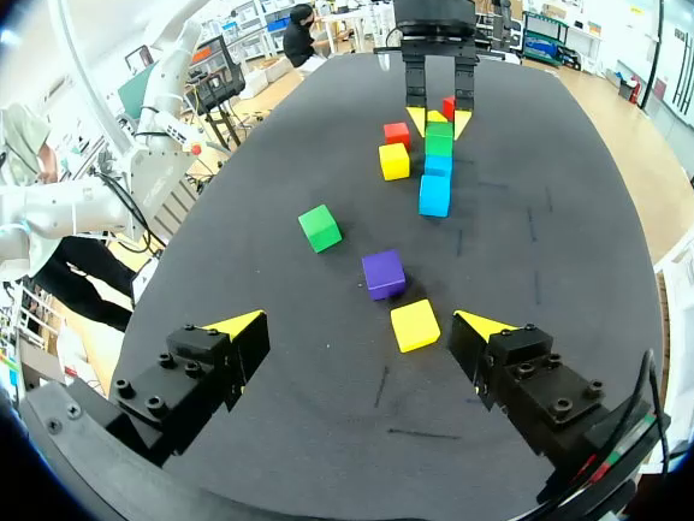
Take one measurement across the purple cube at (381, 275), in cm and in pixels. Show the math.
Actual size ~ 3.0 cm
Edges: (366, 279), (403, 271)
Apparent size = sqrt((403 - 366)**2 + (279 - 271)**2) = 38 px
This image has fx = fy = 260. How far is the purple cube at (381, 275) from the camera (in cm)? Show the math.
Depth = focal length * actual size / apparent size = 260 * 3.0 / 38 = 20.5 cm
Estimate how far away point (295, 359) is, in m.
0.192
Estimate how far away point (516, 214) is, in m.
0.249
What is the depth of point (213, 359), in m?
0.060
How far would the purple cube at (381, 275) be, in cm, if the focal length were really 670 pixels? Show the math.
Depth = focal length * actual size / apparent size = 670 * 3.0 / 38 = 52.9 cm
